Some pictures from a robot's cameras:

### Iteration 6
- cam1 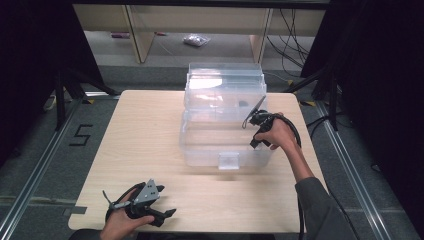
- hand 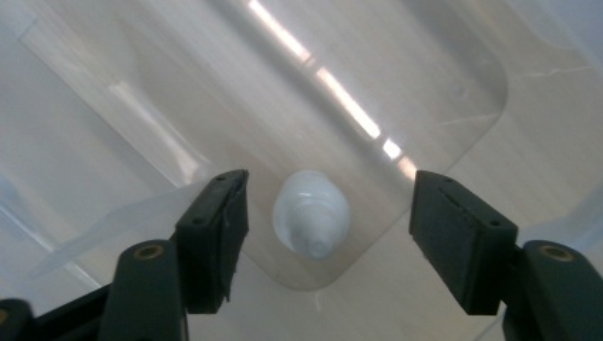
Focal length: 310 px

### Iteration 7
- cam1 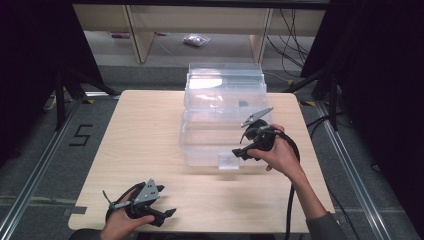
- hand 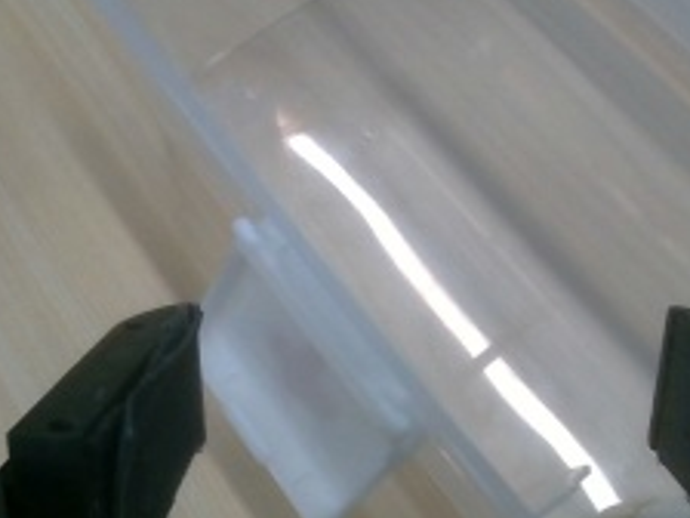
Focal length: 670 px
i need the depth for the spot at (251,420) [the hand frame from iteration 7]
18.4 cm
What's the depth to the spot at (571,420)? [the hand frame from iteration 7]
23.3 cm
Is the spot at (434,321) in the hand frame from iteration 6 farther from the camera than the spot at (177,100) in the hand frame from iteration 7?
No
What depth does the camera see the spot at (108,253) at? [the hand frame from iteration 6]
17.4 cm
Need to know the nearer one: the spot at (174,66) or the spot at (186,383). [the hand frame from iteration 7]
The spot at (186,383)
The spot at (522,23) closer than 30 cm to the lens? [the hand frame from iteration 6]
Yes
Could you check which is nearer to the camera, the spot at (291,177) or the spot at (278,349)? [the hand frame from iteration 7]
The spot at (278,349)
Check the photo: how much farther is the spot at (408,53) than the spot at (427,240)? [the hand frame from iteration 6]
7.2 cm
